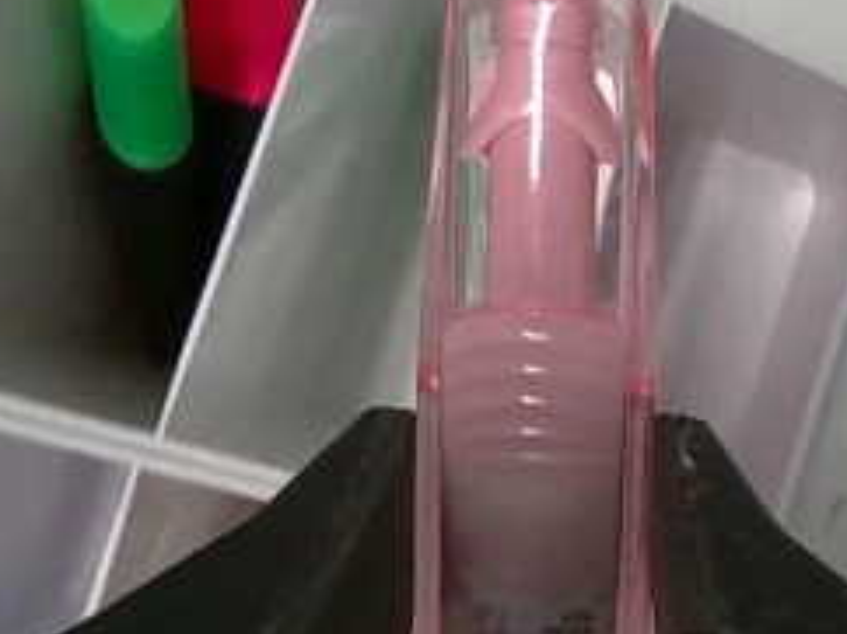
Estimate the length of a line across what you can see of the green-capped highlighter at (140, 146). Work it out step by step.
Actual size: about 1.5 cm
Edges: (104, 152), (190, 140)
Apparent size = sqrt((190 - 104)^2 + (152 - 140)^2) = 87 px
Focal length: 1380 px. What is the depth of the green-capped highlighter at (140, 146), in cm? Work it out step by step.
Depth = focal length * actual size / apparent size = 1380 * 1.5 / 87 = 23.8 cm
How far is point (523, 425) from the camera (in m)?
0.139
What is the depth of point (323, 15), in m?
0.210
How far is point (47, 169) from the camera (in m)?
0.236
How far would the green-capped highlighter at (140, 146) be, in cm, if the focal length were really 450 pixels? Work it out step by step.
Depth = focal length * actual size / apparent size = 450 * 1.5 / 87 = 7.8 cm
